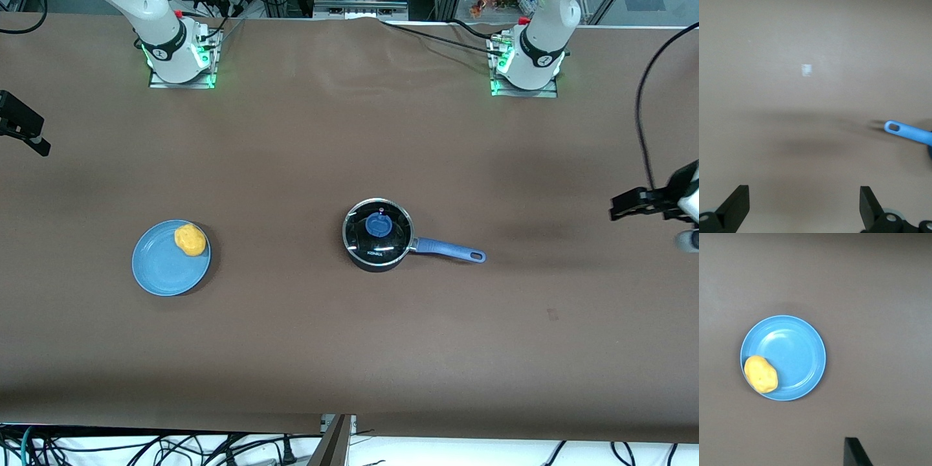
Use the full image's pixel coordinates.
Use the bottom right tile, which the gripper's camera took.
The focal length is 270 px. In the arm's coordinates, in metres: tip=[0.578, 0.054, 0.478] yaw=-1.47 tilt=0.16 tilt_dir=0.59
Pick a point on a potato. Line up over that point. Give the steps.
Potato: at (761, 374)
Spot straight below the gripper: (794, 374)
Offset right in the image ≈ -0.071 m
Offset up in the image ≈ 0.005 m
Image right, in the arm's axes = (cos(yaw), sin(yaw)) = (cos(-1.47), sin(-1.47)) = (0.101, -0.995)
Image up, in the arm's axes = (-sin(yaw), cos(yaw)) = (0.995, 0.101)
Move = offset right · image right + offset up · image up = -0.071 · (0.101, -0.995) + 0.005 · (0.995, 0.101) = (-0.002, 0.071) m
Goal = tip + move = (0.578, 0.054) + (-0.002, 0.071) = (0.576, 0.125) m
Distance to move = √((-0.002)² + 0.071²) = 0.071 m
Lined up already (within 0.02 m)? 0.071 ≥ 0.02, so no
